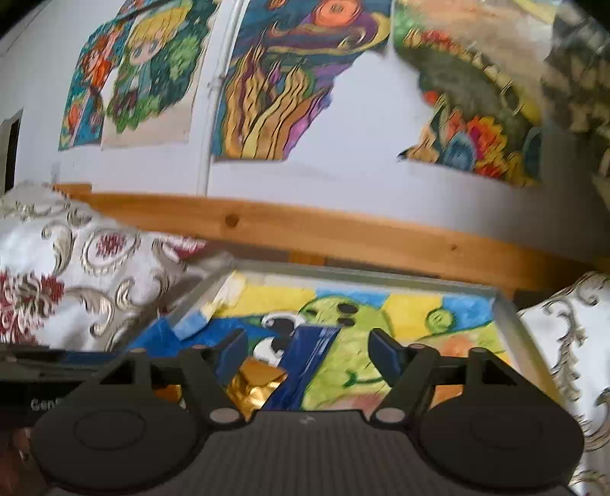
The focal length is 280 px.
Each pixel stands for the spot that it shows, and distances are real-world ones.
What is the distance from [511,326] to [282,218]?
298mm

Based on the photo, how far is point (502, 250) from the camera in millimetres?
295

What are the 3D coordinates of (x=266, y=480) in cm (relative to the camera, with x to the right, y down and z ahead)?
(-0.7, 3.7, 3.7)

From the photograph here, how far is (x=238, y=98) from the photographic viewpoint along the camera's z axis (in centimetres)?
38.3

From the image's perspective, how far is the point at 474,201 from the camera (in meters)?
0.350

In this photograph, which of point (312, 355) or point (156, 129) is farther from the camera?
point (156, 129)

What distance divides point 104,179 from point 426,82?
63.1cm

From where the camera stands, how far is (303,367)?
222 millimetres

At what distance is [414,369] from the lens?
77 mm

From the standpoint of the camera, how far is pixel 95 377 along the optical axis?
0.198ft

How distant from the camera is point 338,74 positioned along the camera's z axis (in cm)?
34.8

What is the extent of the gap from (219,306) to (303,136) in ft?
0.858

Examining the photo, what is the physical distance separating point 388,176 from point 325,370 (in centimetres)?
27.3

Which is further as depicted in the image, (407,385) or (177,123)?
(177,123)

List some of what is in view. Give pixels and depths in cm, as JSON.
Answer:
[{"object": "gold snack packet", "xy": [259, 382], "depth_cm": 19.0}, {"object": "blue box", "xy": [313, 363], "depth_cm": 22.7}, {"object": "tray", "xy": [507, 317], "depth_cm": 25.4}]

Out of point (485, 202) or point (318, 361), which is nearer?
point (318, 361)

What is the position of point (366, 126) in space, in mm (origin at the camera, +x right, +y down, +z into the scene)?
(83, -195, 361)

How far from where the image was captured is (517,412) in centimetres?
4.6
